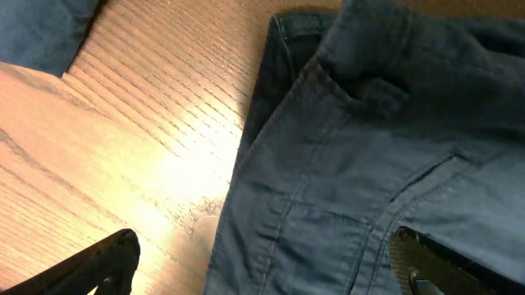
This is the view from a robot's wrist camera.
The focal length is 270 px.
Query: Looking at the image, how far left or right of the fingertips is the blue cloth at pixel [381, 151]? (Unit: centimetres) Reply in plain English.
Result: Lining my fingers up with the blue cloth at pixel [381, 151] takes a sideways move of 7.6 cm right.
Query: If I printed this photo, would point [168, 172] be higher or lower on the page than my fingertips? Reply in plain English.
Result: In the photo, point [168, 172] appears higher than the fingertips.
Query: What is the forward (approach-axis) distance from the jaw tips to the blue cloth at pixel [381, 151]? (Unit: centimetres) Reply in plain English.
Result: To be level with the blue cloth at pixel [381, 151], the gripper must still advance 8.1 cm.
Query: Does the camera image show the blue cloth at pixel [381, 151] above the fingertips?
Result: Yes.
